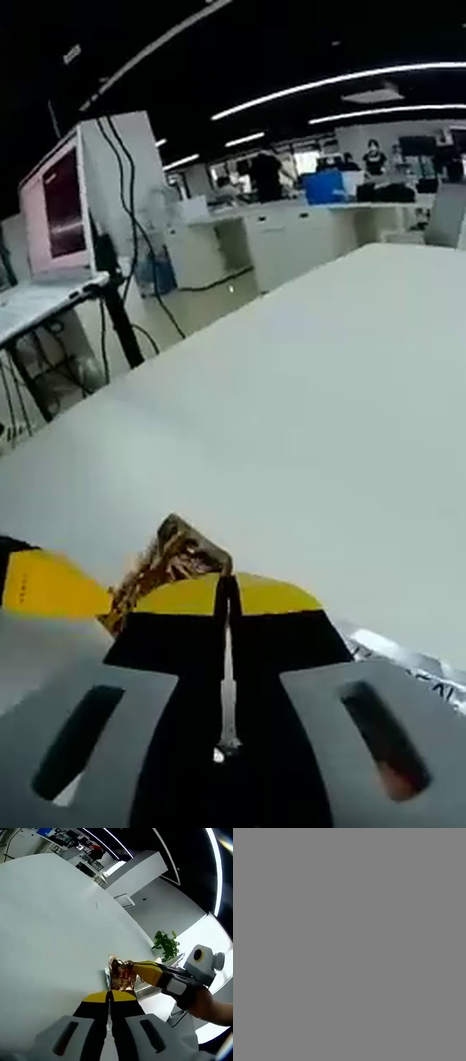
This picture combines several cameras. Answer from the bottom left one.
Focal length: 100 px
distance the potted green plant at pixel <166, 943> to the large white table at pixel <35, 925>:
1.1 metres.
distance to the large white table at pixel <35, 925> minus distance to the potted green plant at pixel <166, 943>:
-0.8 metres.
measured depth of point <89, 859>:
2.6 metres.
